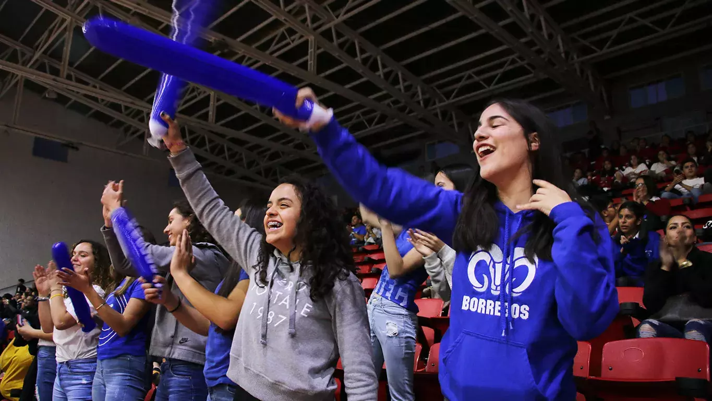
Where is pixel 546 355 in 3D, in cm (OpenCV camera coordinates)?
(37, 30, 109)

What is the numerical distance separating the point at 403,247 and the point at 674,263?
1559mm

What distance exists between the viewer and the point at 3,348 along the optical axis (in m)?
6.70

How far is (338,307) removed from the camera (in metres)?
1.61

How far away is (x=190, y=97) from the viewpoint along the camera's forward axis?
12453mm

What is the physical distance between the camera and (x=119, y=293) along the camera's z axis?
269cm

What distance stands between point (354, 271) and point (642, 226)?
348 centimetres

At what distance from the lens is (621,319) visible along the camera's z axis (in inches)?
118

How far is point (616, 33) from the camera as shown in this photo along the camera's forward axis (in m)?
9.30

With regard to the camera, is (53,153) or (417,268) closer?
(417,268)

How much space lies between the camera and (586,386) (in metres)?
2.35

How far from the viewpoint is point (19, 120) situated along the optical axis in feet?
43.0

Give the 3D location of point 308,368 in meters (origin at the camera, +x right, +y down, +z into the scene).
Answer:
(-0.13, 0.45, 1.52)

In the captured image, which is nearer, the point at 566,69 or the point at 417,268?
the point at 417,268

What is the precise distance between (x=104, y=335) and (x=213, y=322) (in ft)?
2.78

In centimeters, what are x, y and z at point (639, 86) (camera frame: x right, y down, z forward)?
(584, -235, 1159)

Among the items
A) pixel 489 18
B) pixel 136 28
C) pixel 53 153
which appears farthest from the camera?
pixel 53 153

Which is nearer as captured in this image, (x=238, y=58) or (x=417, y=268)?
(x=417, y=268)

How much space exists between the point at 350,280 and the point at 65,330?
1901mm

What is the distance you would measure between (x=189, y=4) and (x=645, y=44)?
9848 mm

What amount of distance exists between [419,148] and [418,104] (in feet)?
8.19

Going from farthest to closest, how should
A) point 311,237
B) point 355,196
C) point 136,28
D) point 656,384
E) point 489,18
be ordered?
point 489,18 → point 656,384 → point 311,237 → point 355,196 → point 136,28

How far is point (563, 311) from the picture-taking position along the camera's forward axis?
3.43 feet
